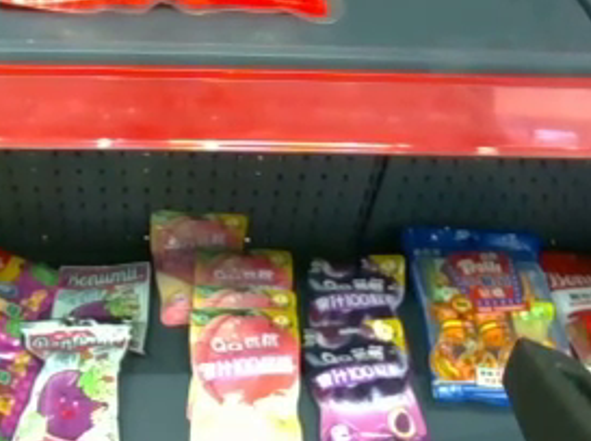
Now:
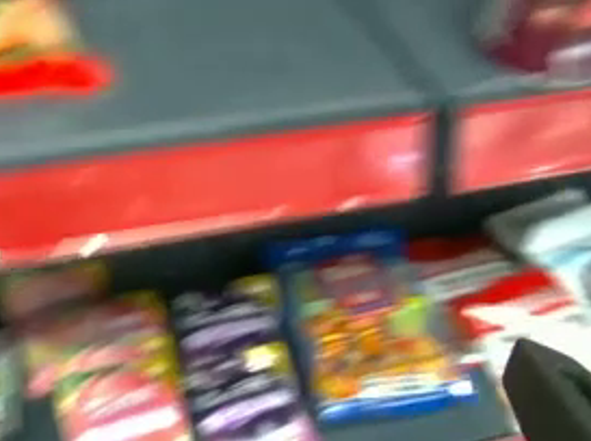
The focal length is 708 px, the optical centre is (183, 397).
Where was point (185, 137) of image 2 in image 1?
[393, 64]
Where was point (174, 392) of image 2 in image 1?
[294, 344]
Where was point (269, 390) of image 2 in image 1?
[383, 361]
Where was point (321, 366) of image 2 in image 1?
[440, 348]
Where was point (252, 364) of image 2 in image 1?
[372, 334]
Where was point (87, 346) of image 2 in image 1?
[220, 290]
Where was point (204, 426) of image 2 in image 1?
[316, 381]
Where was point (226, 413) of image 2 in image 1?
[339, 374]
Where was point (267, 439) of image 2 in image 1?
[373, 405]
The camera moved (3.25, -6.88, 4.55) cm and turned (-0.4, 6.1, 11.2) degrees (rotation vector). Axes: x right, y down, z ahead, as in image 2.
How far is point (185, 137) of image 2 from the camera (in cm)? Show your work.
Match in image 1: (393, 64)
Lens distortion: small
Corrected for the turn = (393, 64) rotated by (0.4, -6.1, -11.2) degrees = (247, 38)
Shift in y = 38 - 137 = -99 px
Pixels from centre = 38 - 397 = -359 px
Depth = (focal length * move down - pixels from centre * move ahead) / shift = (708 * (-6.88) - (-359) * 4.55) / (-99) = (-4871.04 - (-1633.45)) / (-99) = -3237.59 / (-99) = 32.7 cm
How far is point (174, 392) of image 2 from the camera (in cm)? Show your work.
Match in image 1: (294, 344)
Lens distortion: small
Corrected for the turn = (294, 344) rotated by (0.4, -6.1, -11.2) degrees = (206, 327)
Shift in y = 327 - 392 = -65 px
Pixels from centre = 327 - 397 = -70 px
Depth = (focal length * move down - pixels from centre * move ahead) / shift = (708 * (-6.88) - (-70) * 4.55) / (-65) = (-4871.04 - (-318.5)) / (-65) = -4552.54 / (-65) = 70.0 cm
